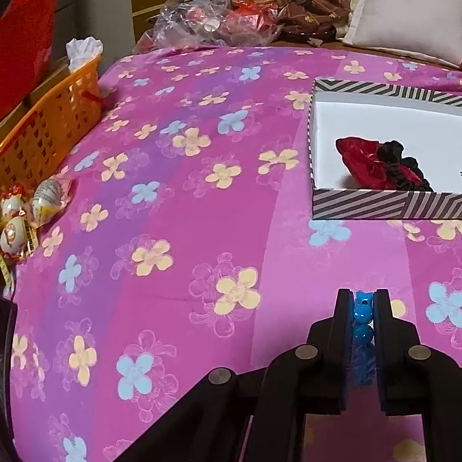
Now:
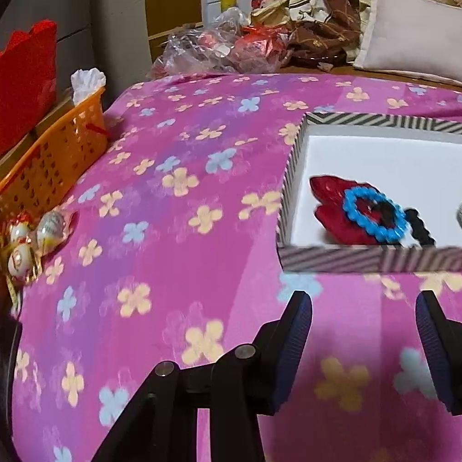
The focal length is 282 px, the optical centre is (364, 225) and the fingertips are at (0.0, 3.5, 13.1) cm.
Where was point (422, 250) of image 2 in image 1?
[441, 197]
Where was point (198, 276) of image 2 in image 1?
[223, 227]
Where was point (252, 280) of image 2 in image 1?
[282, 227]
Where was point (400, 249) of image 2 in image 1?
[424, 194]
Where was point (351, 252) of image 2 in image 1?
[382, 196]
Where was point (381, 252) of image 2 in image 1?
[407, 197]
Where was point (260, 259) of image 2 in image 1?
[285, 208]
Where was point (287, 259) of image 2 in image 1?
[319, 203]
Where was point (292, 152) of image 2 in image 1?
[309, 112]
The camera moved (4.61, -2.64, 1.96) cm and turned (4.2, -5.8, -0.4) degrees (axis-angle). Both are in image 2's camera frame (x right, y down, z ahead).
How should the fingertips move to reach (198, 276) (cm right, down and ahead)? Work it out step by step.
In image 1: (223, 227)
Lens distortion: too large to triangulate
Estimated depth ≈ 21.1 cm
Right of the camera ≈ -14.5 cm
Down from the camera ≈ 4.4 cm
Offset = (right, down, depth) − fingertips = (-14.5, 4.4, 21.1) − (0.0, 3.5, 13.1) = (-14.5, 0.9, 8.0) cm
Would closing now pinch that exact spot? no
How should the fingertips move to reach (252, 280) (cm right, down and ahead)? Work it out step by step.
In image 1: (282, 227)
Lens distortion: too large to triangulate
Estimated depth ≈ 21.5 cm
Right of the camera ≈ -9.2 cm
Down from the camera ≈ 4.5 cm
Offset = (right, down, depth) − fingertips = (-9.2, 4.5, 21.5) − (0.0, 3.5, 13.1) = (-9.2, 1.0, 8.4) cm
Would closing now pinch that exact spot? no
